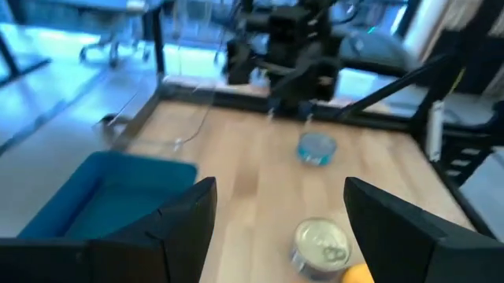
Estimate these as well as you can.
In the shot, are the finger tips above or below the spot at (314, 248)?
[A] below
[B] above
[B]

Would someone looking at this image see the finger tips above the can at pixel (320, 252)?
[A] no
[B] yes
[B]

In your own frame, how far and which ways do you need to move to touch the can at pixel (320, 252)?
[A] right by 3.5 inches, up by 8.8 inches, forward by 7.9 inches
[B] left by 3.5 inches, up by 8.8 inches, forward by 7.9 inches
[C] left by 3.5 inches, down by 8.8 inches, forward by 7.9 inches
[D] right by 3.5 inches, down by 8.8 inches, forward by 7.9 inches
[D]

